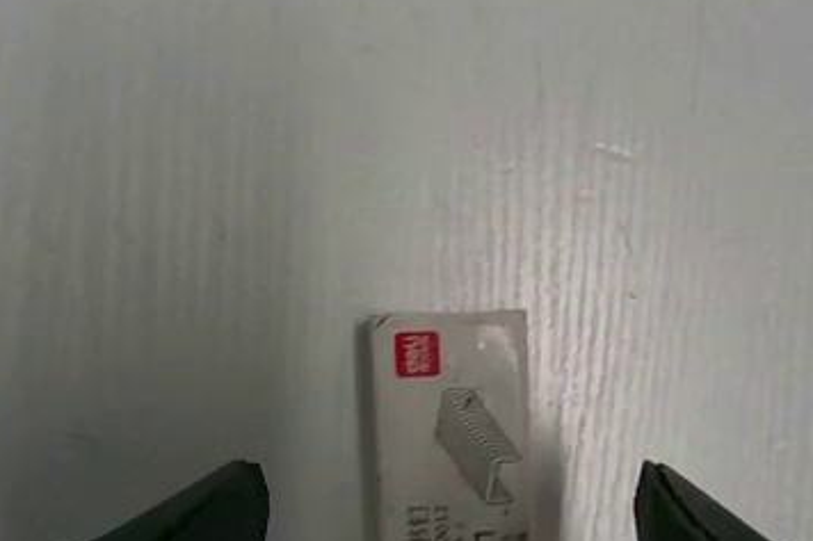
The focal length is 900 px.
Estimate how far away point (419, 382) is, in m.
0.168
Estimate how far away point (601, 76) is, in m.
0.187
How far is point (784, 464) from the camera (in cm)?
19.3
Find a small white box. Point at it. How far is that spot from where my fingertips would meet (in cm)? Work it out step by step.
Where the fingertips would meet: pixel (449, 485), depth: about 14.9 cm
Small white box: pixel (448, 423), depth: about 16.8 cm
Ahead = object depth - fingertip depth = 16.8 - 14.9 = 1.9 cm
Right of the fingertips: about -0.1 cm
Down from the fingertips: about -0.9 cm
Distance = sqrt(ahead^2 + right^2 + down^2) = sqrt(1.9^2 + (-0.1)^2 + (-0.9)^2) = 2.1 cm
